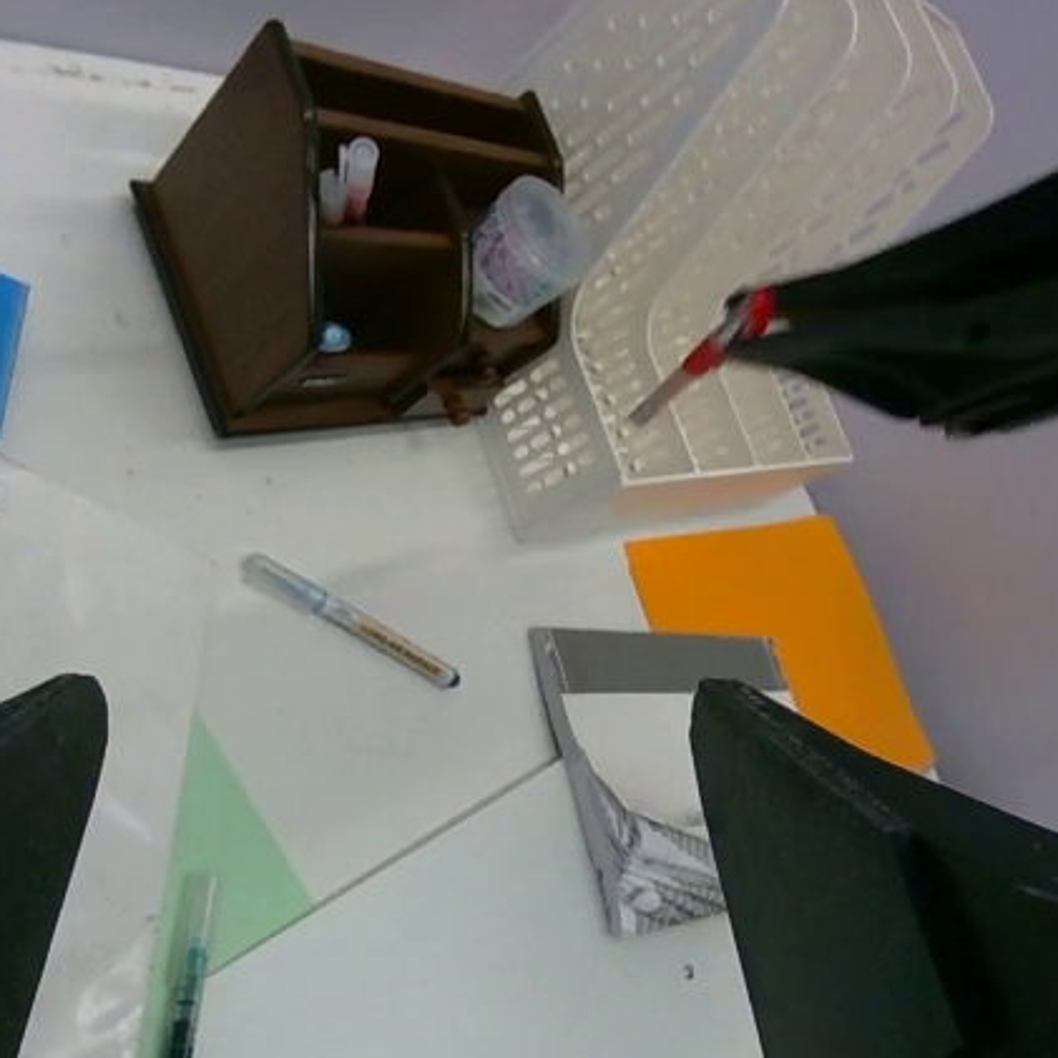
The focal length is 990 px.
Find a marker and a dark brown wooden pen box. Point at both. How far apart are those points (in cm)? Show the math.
Marker: at (262, 574), depth ≈ 48.1 cm
Dark brown wooden pen box: at (252, 267), depth ≈ 44.9 cm
Gap across the image ≈ 14.0 cm
Depth gap = 48.1 - 44.9 = 3.2 cm
Straight-line distance = √(gap across the image² + depth gap²) = √(14.0² + 3.2²) = 14.4 cm
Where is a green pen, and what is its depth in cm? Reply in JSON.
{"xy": [202, 888], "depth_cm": 40.5}
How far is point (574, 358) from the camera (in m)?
0.569
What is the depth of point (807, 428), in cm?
79.9
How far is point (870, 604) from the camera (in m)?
0.895
